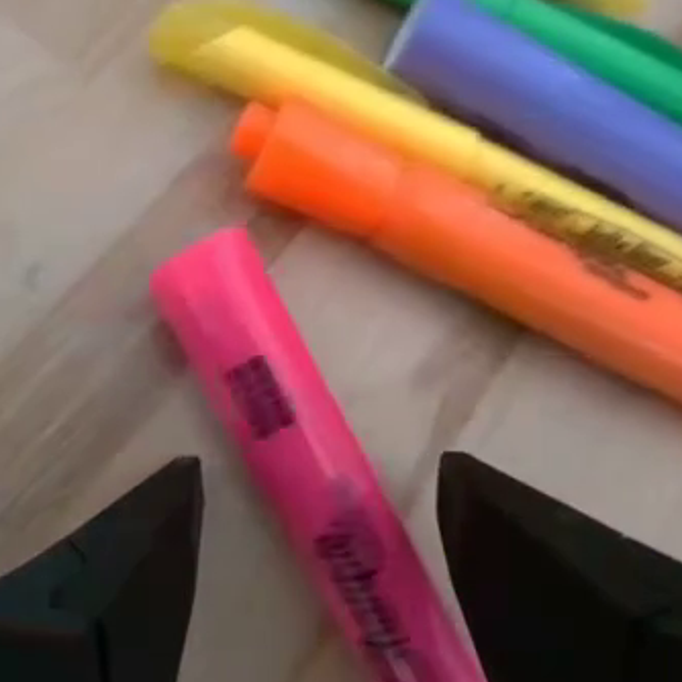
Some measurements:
Find the depth of the green marker at pixel (617, 50). A rough figure will do. Write numbers in words.
Thirteen centimetres
how much do i slide the jaws over and up or down so they're lined up on the pink marker at pixel (217, 299)
A rough figure will do. Write numbers in words.
Left two centimetres / up three centimetres
Measure the sideways offset of the green marker at pixel (617, 50) from the jaws. A rough figure will do. Write numbers in words.
Right six centimetres
Is the orange marker at pixel (325, 172) less than 2 centimetres away from the gripper tips or not?
No
